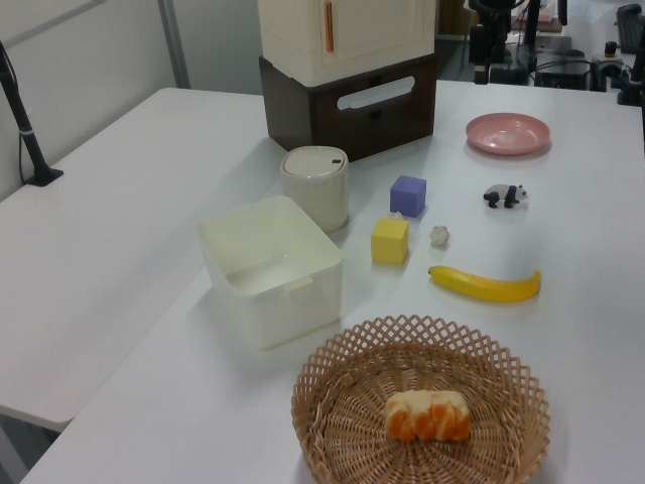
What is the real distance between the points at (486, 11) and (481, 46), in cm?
5.5
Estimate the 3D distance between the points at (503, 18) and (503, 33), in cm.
4.1
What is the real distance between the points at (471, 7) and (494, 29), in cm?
5.2
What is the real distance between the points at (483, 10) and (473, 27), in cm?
3.3
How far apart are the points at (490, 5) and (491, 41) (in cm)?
5.7
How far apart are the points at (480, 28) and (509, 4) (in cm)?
6.1
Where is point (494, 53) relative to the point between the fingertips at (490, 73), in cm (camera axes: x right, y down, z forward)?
1.3, -4.0, 2.2
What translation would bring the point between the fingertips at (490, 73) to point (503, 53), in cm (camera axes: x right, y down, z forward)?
2.7, -3.7, 1.4
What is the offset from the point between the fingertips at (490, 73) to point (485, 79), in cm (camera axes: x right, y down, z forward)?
-2.0, 2.2, -4.3
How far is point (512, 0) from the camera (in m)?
0.957
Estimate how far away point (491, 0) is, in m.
0.949
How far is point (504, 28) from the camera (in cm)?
102.1
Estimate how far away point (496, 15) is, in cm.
98.3
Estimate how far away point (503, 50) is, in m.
1.068
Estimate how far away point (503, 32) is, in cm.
103.5
